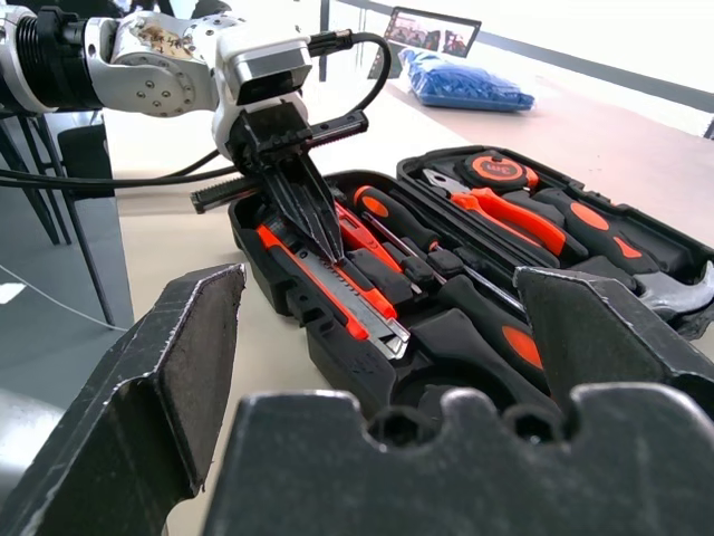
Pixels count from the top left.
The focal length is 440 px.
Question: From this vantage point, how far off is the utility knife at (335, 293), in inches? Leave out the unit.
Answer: 9.7

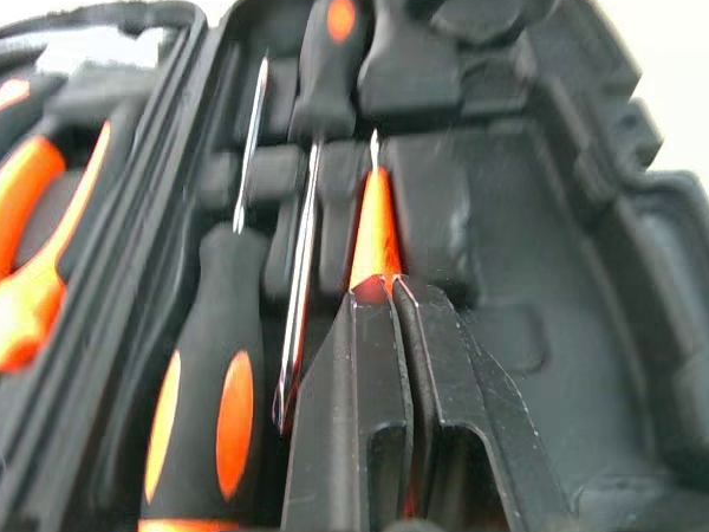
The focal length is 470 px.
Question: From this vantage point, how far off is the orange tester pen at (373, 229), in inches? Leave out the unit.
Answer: 4.8

